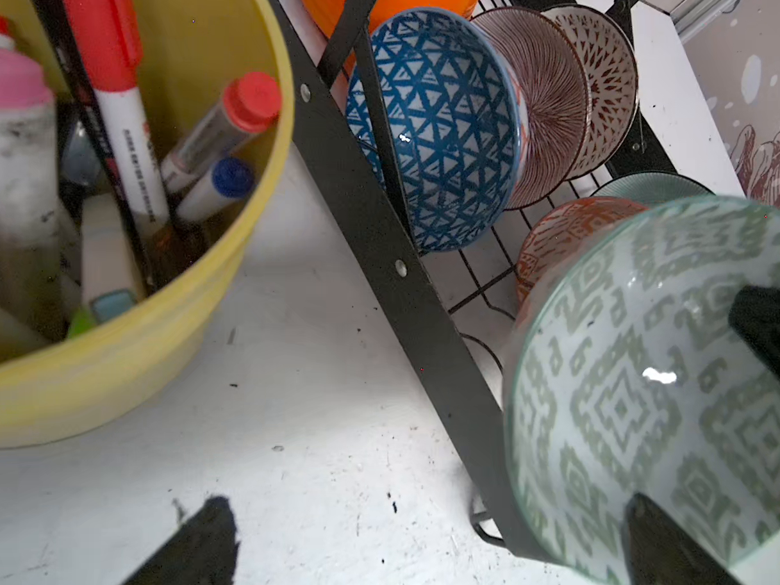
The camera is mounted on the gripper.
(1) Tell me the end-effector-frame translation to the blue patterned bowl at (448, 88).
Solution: Looks like 1.7 centimetres right, 6.1 centimetres up and 21.6 centimetres forward.
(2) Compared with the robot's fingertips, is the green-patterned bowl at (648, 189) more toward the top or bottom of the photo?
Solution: The green-patterned bowl at (648, 189) is closer to the top edge than the robot's fingertips.
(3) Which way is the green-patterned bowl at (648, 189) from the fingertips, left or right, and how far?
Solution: Roughly 15.9 centimetres right.
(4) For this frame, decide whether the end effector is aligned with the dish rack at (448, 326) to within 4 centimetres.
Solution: Yes
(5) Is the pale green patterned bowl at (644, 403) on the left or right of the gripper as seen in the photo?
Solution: For the pale green patterned bowl at (644, 403), it's right.
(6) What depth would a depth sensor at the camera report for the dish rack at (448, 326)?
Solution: 19.6 centimetres or so.
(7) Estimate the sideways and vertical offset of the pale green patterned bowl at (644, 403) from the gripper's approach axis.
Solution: The alignment correction needed for the pale green patterned bowl at (644, 403) in the gripper's own frame is 9.0 centimetres right and 3.7 centimetres down.
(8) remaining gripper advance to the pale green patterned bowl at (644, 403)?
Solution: About 7.1 centimetres, forward only.
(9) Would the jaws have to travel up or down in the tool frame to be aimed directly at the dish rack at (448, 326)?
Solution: To aim directly at the dish rack at (448, 326), the end effector must shift, in its own frame, down.
